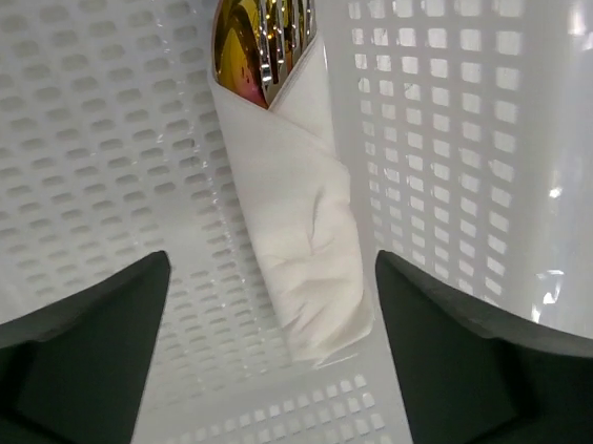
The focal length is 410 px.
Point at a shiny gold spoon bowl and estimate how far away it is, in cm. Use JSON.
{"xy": [236, 48], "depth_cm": 16.0}
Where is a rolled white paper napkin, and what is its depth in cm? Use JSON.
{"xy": [305, 247], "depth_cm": 21.3}
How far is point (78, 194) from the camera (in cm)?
19.8
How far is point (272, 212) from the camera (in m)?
0.20
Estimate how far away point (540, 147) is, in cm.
24.4
